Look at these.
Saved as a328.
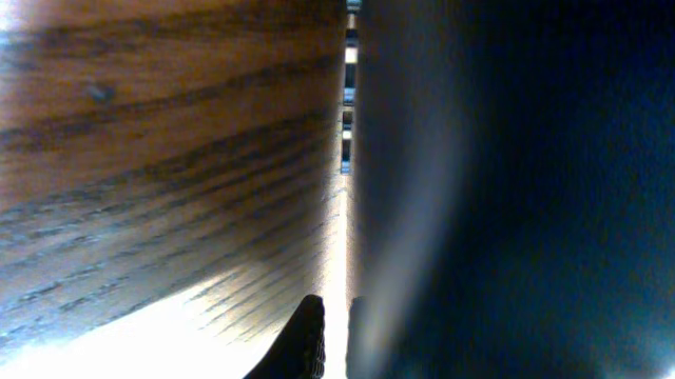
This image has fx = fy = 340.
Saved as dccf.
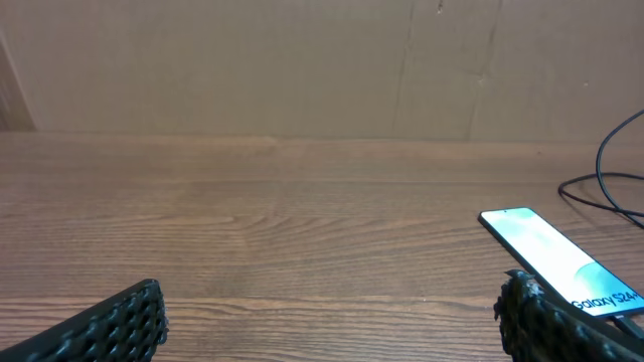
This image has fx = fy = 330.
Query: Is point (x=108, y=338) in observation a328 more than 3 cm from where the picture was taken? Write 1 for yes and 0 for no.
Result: 1
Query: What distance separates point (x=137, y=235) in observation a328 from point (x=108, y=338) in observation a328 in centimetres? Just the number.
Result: 2.4
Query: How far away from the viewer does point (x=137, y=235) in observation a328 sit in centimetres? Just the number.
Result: 6.4
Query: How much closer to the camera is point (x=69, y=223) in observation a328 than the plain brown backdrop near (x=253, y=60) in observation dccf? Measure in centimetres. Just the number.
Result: 50.3
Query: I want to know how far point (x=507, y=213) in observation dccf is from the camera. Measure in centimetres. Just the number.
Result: 40.9
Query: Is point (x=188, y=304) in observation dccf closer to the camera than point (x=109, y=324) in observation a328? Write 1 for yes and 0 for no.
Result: 0
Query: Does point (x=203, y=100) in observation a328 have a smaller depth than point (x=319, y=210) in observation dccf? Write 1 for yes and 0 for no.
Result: 1
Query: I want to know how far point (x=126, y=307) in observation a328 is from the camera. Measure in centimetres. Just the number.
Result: 6.9
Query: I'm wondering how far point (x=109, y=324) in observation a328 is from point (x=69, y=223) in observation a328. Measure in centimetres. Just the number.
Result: 2.6
